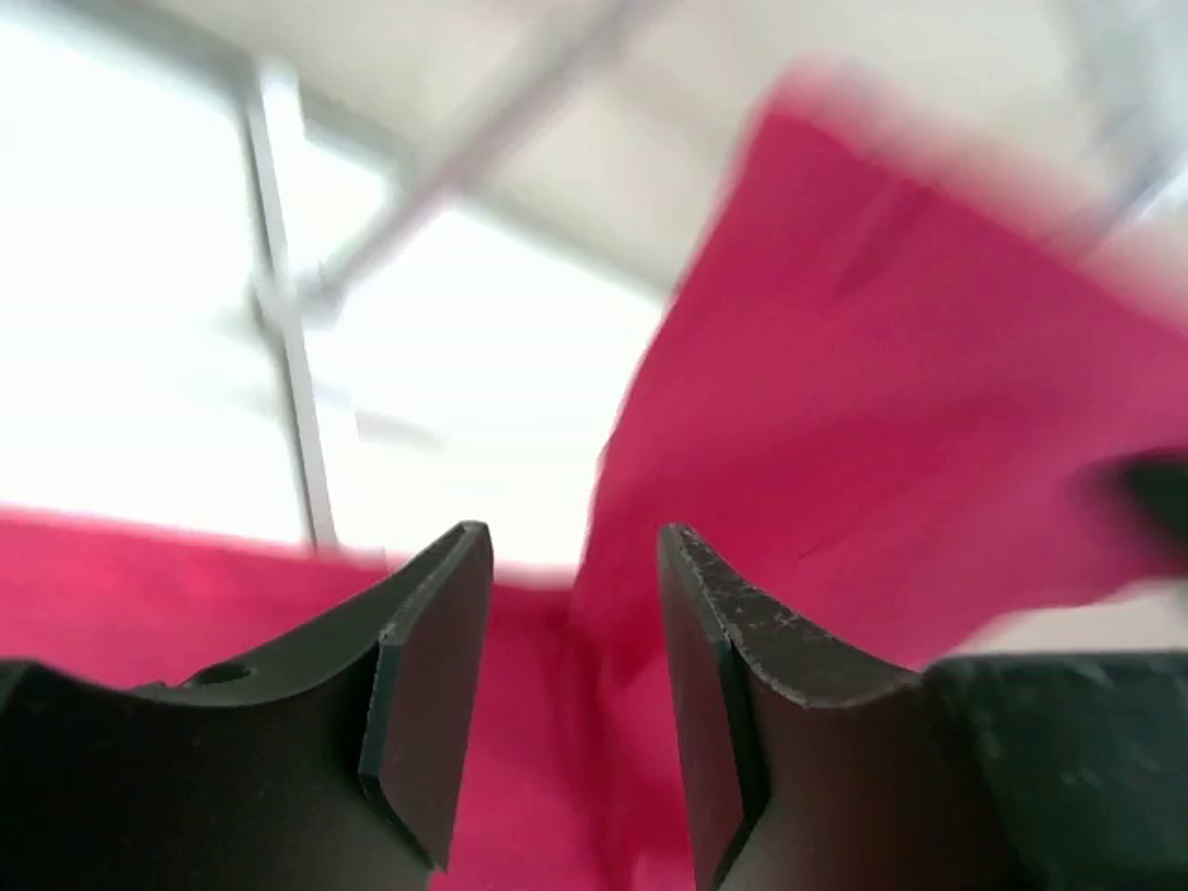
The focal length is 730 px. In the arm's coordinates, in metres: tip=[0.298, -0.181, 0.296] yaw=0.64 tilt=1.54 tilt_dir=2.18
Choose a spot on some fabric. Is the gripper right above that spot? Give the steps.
Fabric: pixel (884, 398)
Where the gripper would land: (128, 777)
Error right in the image: about 0.100 m
Error up in the image: about 0.076 m
Image right, in the arm's axes = (cos(yaw), sin(yaw)) = (cos(0.64), sin(0.64)) = (0.802, 0.597)
Image up, in the arm's axes = (-sin(yaw), cos(yaw)) = (-0.597, 0.802)
Move = error right * image right + error up * image up = 0.100 * (0.802, 0.597) + 0.076 * (-0.597, 0.802) = (0.035, 0.121) m
New position = tip + move = (0.298, -0.181) + (0.035, 0.121) = (0.333, -0.060) m
Distance to move = sqrt(0.035^2 + 0.121^2) = 0.126 m
Lined up (within 0.02 m)? 0.126 >= 0.02, so no
